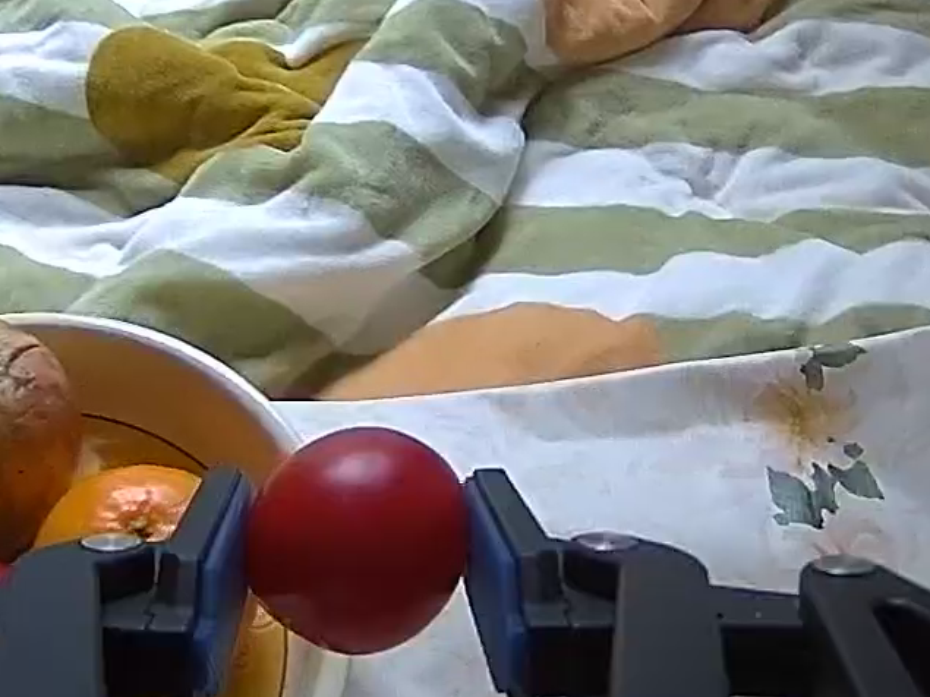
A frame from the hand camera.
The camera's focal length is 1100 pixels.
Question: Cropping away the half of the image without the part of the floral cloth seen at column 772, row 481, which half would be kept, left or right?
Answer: Right

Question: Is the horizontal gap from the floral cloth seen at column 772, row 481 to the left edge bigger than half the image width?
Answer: Yes

